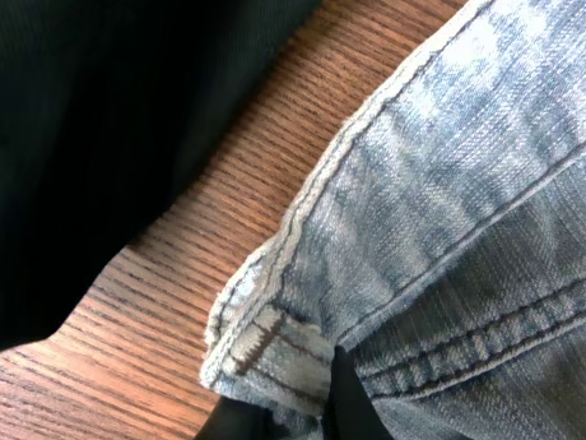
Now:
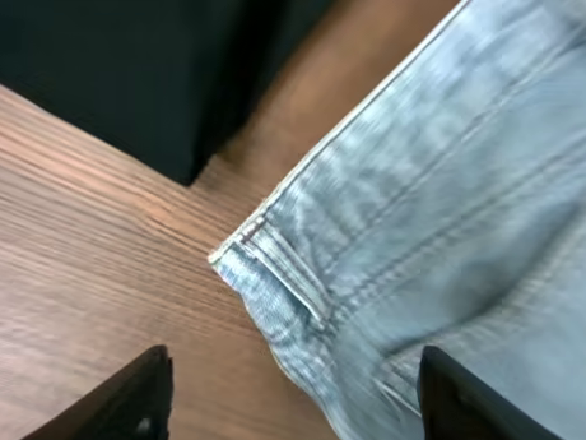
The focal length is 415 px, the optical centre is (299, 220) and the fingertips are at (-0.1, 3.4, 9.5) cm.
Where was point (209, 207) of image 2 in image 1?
[117, 332]
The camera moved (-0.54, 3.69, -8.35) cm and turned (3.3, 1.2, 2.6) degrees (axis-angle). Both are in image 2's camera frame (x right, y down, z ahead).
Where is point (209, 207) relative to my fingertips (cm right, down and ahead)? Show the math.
In image 1: (117, 332)
Lens distortion: small
Corrected for the turn = (117, 332) rotated by (-3.3, -1.2, -2.6) degrees = (109, 368)
Shift in y = 368 − 207 = 161 px
Pixels from centre = 368 − 220 = 148 px
Depth = (focal length × move down − pixels from centre × move ahead) / shift = (415 × 3.69 − 148 × (-8.35)) / 161 = (1531.35 − (-1235.8)) / 161 = 2767.15 / 161 = 17.2 cm
Right of the camera = (x − centre x) × depth / focal length = (209 − 299) × 17.2 / 415 = -3.7 cm
Down from the camera = (y − centre y) × depth / focal length = (207 − 220) × 17.2 / 415 = -0.5 cm
From the fingertips = (right, down, depth) − fingertips = (-3.7, -0.5, 17.2) − (-0.1, 3.4, 9.5) = (-3.6, -3.9, 7.7) cm
Between the fingers? no
